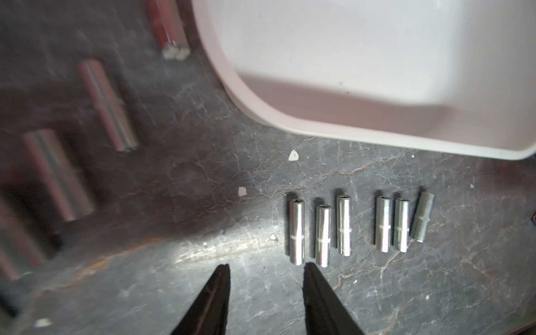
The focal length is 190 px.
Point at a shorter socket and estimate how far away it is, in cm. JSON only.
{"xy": [322, 208], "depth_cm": 15.9}
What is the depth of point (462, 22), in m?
0.17
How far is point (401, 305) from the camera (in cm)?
19.6
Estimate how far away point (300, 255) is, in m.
0.15
